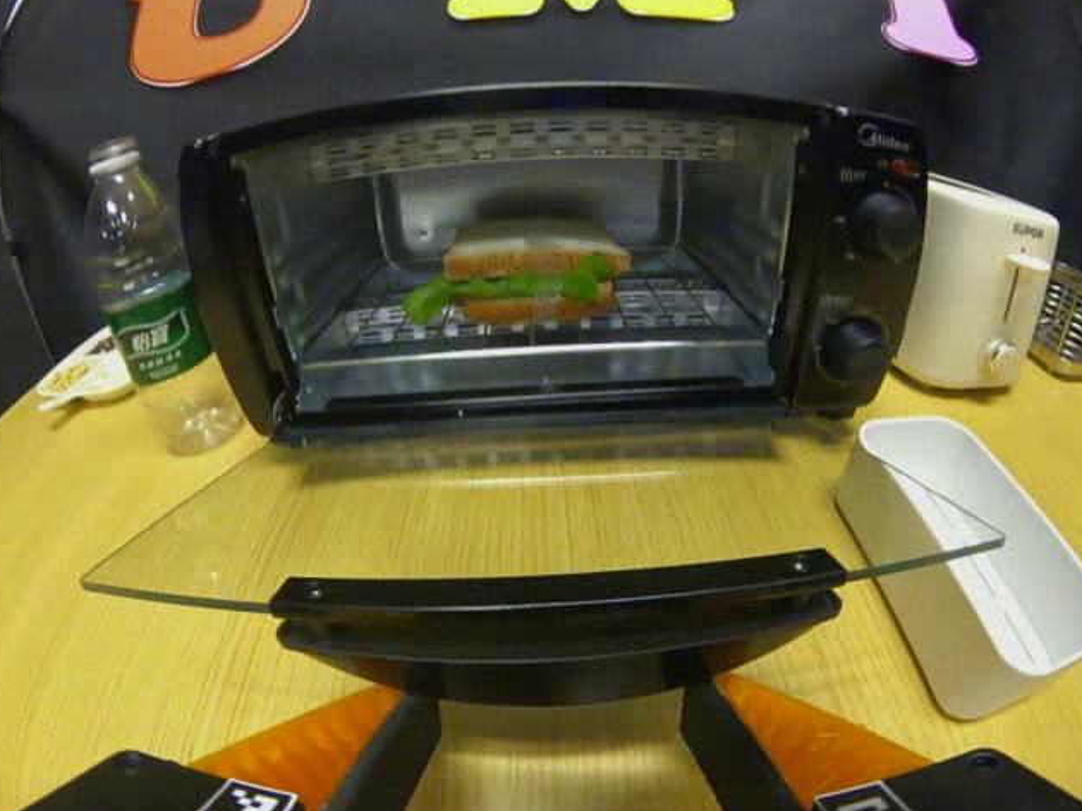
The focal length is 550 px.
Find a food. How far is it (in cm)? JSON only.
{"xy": [529, 268], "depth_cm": 26.9}
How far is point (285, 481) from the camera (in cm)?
26.0
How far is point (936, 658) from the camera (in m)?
0.15
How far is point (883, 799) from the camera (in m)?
0.06
